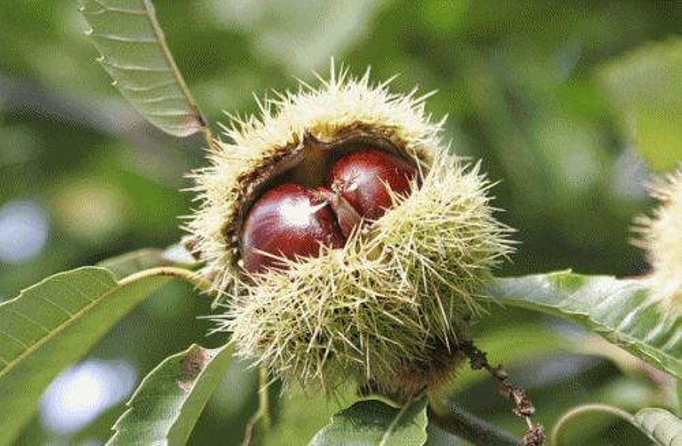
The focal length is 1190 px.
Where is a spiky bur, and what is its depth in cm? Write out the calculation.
Location: (377, 265)
Edges: (278, 96), (431, 388)
Size in the image = √((431 − 278)² + (388 − 96)²) = 330 px
True size ≈ 6.8 cm
Distance from the camera = focal length × true size / size in the image = 1190 × 6.8 / 330 = 24.5 cm
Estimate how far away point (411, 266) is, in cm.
23.7
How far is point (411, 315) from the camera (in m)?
0.240
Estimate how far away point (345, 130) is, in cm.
26.1
